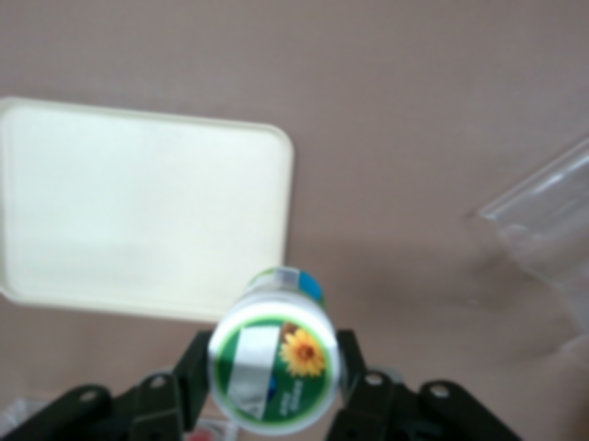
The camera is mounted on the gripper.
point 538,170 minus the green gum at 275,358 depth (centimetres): 33
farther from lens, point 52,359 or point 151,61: point 52,359
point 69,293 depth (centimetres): 49
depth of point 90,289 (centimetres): 49
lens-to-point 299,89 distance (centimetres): 45
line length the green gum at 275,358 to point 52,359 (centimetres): 53
